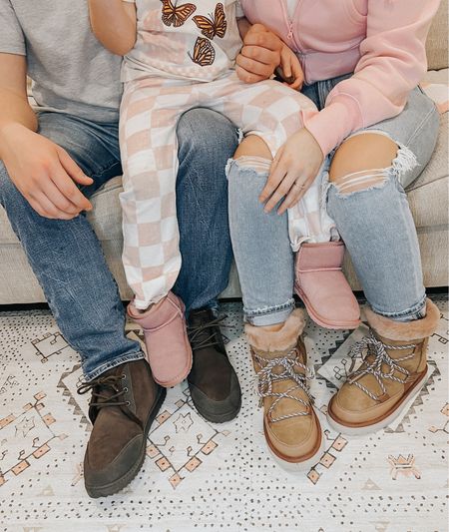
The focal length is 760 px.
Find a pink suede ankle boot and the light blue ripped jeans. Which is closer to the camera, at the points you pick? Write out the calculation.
Pink suede ankle boot: pixel (166, 339), depth ≈ 132.1 cm
Light blue ripped jeans: pixel (353, 220), depth ≈ 117.6 cm
Compare the depths: 117.6 < 132.1
Closer to the camera: light blue ripped jeans
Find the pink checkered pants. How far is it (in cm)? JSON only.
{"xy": [162, 165], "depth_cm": 124.1}
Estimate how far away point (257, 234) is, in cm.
122.5
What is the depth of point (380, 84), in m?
1.214
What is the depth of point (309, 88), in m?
1.407
